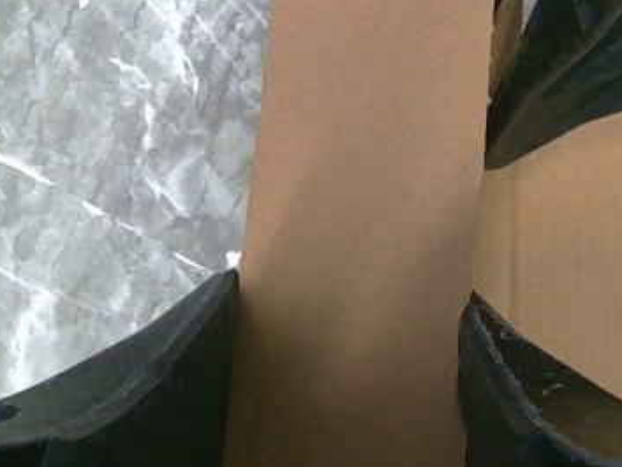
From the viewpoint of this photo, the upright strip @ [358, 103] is 0.135 m away.
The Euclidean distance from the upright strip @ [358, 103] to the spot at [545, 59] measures 0.042 m.
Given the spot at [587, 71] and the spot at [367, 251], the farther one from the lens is the spot at [587, 71].
